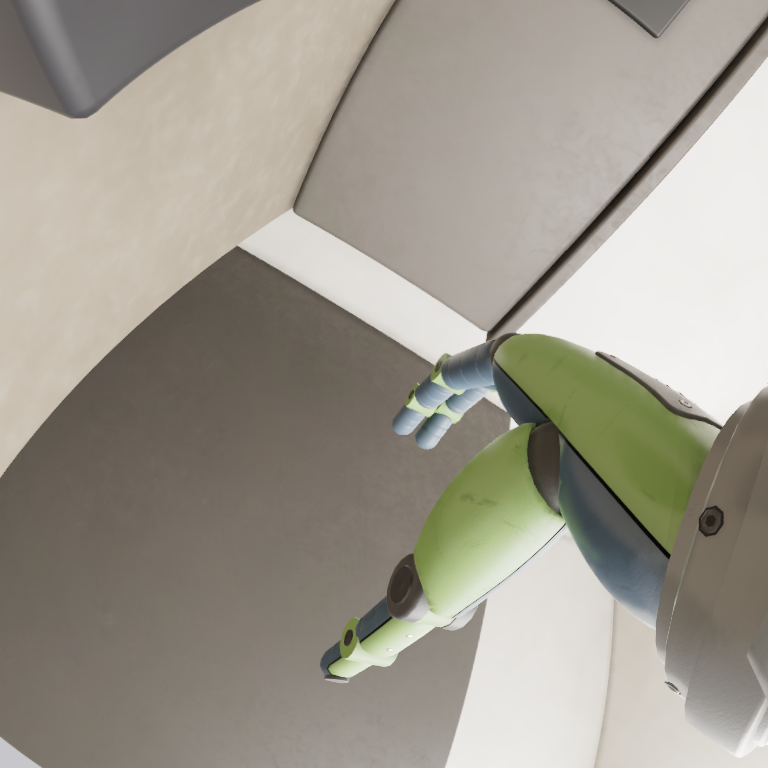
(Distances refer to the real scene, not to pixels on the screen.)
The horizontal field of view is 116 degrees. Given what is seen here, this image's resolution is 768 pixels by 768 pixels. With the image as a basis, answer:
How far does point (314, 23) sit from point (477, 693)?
73.57 inches

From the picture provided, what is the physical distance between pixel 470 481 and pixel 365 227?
2.654 feet

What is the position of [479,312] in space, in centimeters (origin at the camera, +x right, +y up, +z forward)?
(22.5, 16.8, 86.3)

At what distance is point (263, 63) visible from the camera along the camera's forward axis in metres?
0.34

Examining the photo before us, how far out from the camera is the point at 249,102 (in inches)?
15.04

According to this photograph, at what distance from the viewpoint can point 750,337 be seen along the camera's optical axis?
767mm

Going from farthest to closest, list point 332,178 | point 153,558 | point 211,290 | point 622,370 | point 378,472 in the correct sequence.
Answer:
point 211,290, point 378,472, point 332,178, point 153,558, point 622,370

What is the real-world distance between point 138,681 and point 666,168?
4.340 feet

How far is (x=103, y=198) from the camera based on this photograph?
0.27 meters

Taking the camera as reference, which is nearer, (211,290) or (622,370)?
(622,370)

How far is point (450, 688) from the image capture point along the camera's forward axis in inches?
25.51

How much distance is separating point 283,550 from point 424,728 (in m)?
0.51

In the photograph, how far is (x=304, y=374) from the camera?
3.174 ft

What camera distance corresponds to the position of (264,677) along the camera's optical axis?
1.721 ft

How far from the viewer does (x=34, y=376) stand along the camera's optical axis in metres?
0.29

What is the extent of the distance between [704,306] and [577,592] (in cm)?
149.5

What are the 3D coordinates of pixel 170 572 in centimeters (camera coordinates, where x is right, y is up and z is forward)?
(-39.3, -34.7, 56.1)

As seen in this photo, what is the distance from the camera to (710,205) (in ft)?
2.01

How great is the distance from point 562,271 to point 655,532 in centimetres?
78.8

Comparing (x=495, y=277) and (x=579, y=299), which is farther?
(x=579, y=299)

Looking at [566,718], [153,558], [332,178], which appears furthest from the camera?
[566,718]

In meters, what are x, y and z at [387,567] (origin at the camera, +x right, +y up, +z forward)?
(0.008, -0.405, 0.771)

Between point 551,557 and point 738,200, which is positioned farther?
point 551,557
